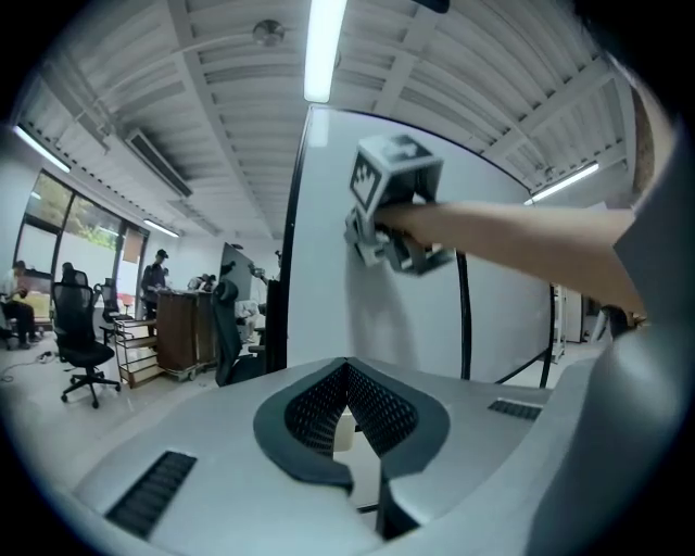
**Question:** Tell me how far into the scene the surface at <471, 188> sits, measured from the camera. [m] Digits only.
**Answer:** 0.456

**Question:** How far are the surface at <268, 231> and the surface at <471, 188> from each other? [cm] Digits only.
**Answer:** 438.0

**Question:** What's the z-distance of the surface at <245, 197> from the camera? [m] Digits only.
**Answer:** 2.463

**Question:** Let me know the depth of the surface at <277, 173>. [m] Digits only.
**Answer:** 2.150

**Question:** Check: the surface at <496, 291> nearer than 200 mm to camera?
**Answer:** Nope.

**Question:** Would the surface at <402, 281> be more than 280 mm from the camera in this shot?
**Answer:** Yep.

